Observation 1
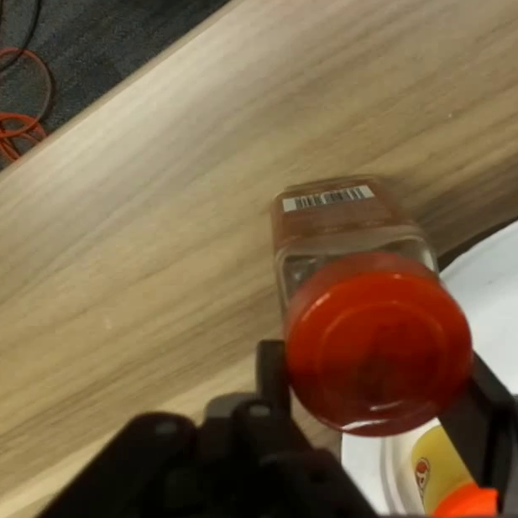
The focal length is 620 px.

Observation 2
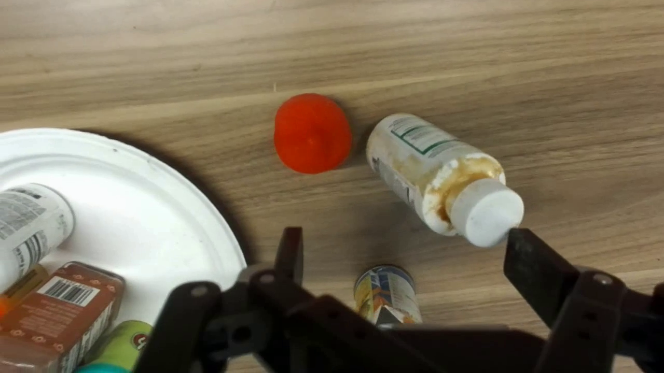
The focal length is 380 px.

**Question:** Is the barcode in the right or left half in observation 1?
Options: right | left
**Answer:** right

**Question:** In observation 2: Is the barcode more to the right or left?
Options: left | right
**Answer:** left

